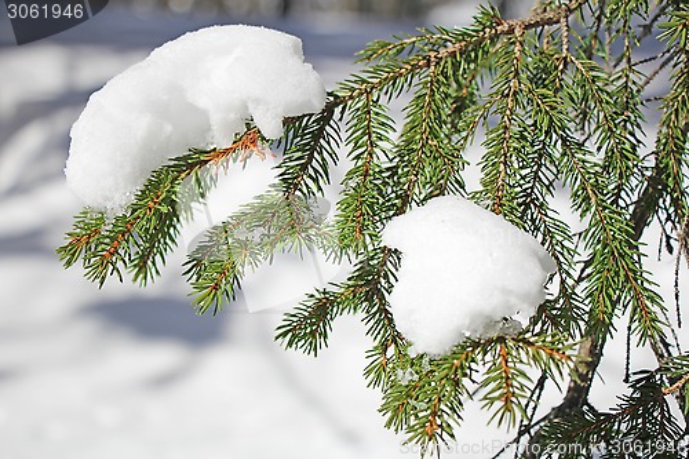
the snow clump located at column 186, row 108 longest visible dimension: 140 mm
the snow clump located at column 186, row 108 observed depth: 616 mm
